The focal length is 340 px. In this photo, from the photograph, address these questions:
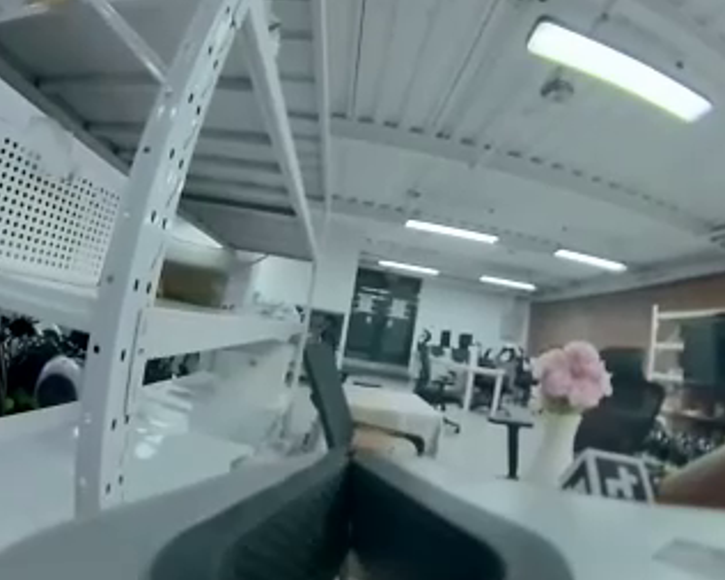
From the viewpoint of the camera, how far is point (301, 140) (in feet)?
4.966

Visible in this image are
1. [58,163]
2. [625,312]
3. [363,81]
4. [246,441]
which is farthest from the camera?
[625,312]

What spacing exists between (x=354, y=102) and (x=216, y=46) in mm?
2796

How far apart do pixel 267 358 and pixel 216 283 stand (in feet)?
1.528

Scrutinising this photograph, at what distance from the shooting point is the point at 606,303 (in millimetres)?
4616

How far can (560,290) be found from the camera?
4.897 metres

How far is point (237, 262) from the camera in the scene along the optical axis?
7.203 feet

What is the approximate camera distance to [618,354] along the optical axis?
1.396 metres

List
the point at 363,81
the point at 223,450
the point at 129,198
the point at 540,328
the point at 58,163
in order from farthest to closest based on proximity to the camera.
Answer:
the point at 540,328 > the point at 363,81 > the point at 223,450 > the point at 58,163 > the point at 129,198

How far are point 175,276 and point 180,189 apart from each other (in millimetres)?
1109

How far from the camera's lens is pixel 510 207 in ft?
13.572

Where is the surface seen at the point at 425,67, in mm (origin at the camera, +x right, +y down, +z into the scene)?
(468, -1591, 2213)

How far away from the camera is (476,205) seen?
13.922 ft

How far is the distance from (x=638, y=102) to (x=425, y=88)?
63.91 inches

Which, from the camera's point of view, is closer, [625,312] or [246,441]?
[246,441]

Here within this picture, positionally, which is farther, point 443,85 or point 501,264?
point 501,264

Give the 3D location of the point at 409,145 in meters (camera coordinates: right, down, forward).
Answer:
(0.440, -1.322, 3.021)

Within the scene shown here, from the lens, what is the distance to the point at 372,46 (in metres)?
2.080

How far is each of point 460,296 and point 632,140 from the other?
296.9cm

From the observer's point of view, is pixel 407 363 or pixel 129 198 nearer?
pixel 129 198

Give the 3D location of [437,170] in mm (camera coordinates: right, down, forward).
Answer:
(831, -1314, 3676)

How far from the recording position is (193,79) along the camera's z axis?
27.5 centimetres

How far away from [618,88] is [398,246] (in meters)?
3.255
